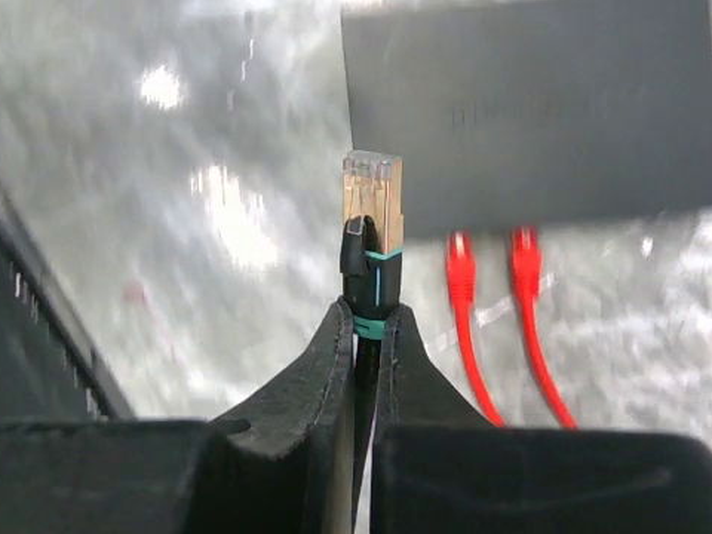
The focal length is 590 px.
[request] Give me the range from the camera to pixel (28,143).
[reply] The camera is 28.6 cm from pixel (28,143).
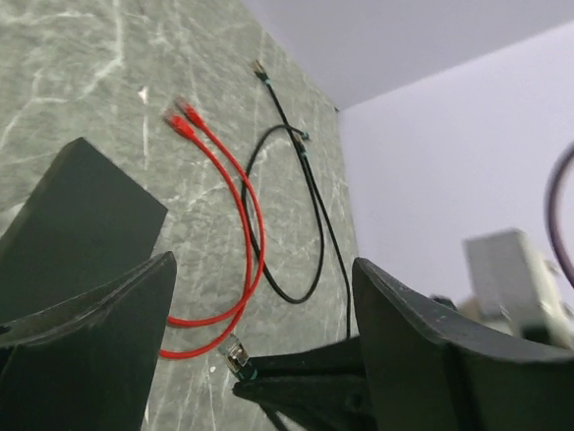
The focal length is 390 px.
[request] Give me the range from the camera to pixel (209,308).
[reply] The camera is 41.2 cm from pixel (209,308).
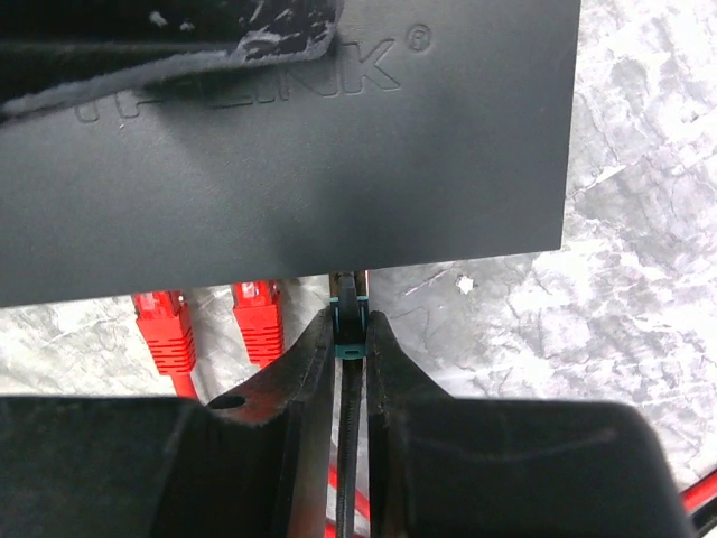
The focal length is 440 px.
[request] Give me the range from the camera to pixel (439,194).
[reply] The camera is 11.1 cm from pixel (439,194).
